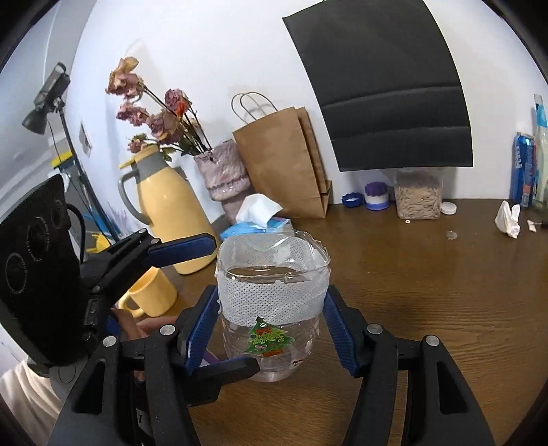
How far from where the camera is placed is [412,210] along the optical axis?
341 millimetres

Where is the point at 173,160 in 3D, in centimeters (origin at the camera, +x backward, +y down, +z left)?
(-77.0, -29.7, 40.1)

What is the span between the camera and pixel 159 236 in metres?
0.433

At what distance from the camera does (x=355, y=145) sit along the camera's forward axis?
0.316m

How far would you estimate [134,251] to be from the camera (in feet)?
0.466

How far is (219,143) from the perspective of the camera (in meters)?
0.608

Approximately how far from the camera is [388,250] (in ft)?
1.035

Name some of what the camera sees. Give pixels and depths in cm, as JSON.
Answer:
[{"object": "brown wooden table", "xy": [428, 292], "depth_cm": 21.9}]

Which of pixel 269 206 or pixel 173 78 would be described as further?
pixel 173 78

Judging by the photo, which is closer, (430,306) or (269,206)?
(430,306)

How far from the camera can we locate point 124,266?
4.96 inches

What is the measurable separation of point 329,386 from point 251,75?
24.51 inches

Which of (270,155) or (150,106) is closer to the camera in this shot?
(270,155)

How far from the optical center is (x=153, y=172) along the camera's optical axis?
0.395 metres

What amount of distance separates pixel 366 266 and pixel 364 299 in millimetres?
66

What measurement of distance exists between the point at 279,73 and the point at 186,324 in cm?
51.9

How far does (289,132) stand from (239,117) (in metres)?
0.184

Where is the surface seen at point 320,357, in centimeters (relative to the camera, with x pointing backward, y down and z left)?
(-21.3, 14.8, -5.8)
